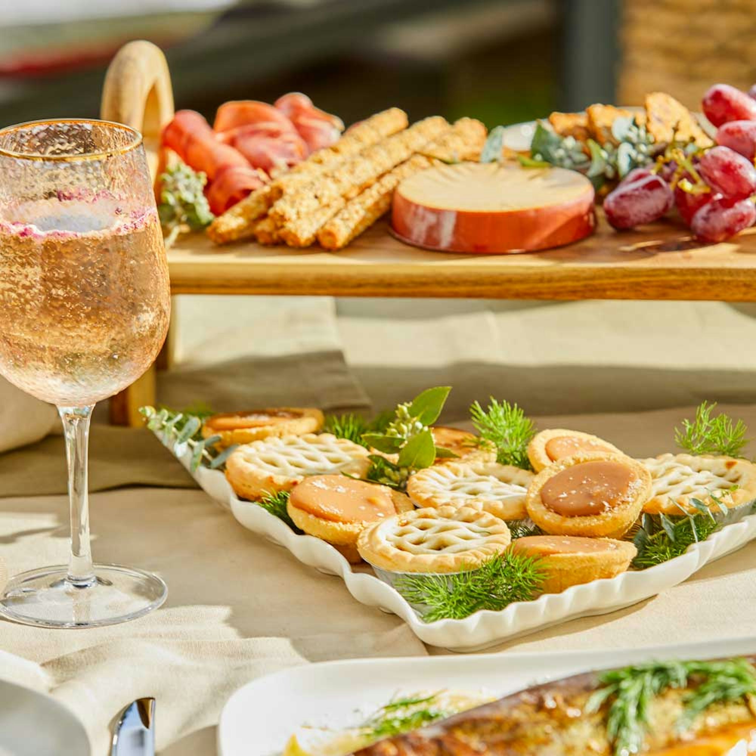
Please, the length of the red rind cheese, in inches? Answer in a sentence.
The object referred to as the red rind cheese is roughly 4 inches long.
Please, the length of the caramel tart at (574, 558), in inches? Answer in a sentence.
The object referred to as the caramel tart at (574, 558) is roughly 2 inches long.
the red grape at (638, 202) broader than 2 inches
no
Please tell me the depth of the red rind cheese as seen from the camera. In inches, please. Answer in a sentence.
The red rind cheese lies at roughly 38 inches from the camera.
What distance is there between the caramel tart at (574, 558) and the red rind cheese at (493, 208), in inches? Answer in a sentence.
The direct distance between the caramel tart at (574, 558) and the red rind cheese at (493, 208) works out to 10 inches.
